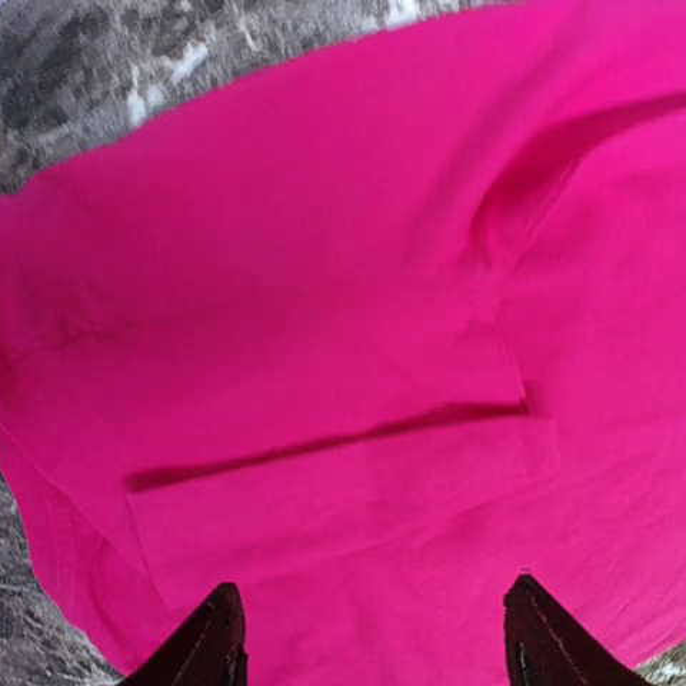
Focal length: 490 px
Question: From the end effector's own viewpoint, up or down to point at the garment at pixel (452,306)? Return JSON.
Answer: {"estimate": "up"}

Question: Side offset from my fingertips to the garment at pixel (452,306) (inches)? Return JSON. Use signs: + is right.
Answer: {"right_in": 1.2}

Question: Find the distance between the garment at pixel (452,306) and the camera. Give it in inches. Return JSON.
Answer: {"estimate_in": 7.1}

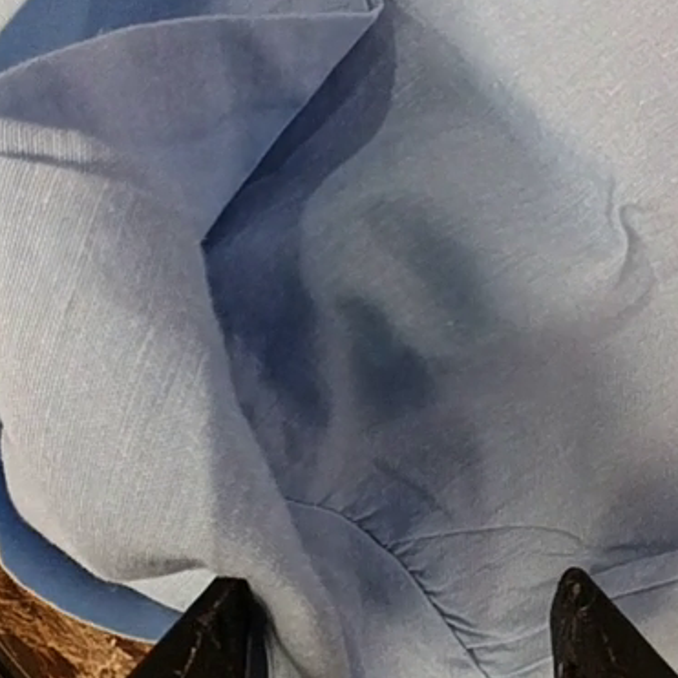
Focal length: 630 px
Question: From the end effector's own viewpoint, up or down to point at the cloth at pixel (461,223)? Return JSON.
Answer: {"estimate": "up"}

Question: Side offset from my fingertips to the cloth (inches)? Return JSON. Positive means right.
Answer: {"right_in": 0.5}

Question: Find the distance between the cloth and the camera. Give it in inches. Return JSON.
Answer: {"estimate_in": 4.9}

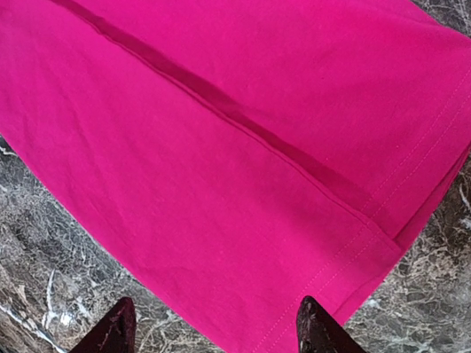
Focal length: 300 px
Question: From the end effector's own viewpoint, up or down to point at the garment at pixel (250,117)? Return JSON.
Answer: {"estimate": "up"}

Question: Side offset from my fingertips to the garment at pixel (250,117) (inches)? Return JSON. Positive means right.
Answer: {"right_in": 0.7}

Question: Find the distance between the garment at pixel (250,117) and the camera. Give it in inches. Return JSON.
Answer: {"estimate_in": 5.9}

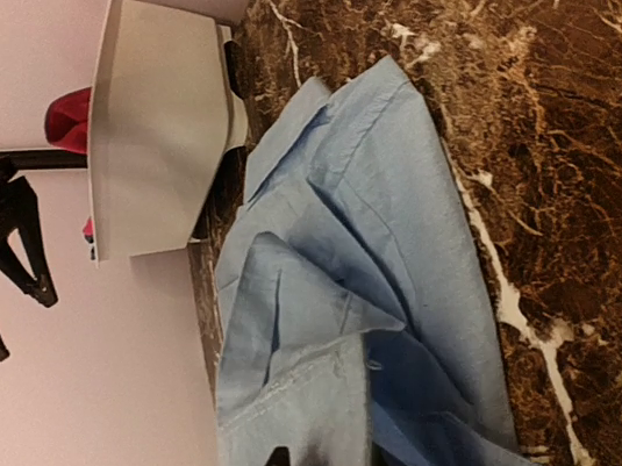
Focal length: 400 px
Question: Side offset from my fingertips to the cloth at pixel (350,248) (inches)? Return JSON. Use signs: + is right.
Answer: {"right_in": 0.7}

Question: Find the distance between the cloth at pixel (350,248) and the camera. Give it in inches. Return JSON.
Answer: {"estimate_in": 8.9}

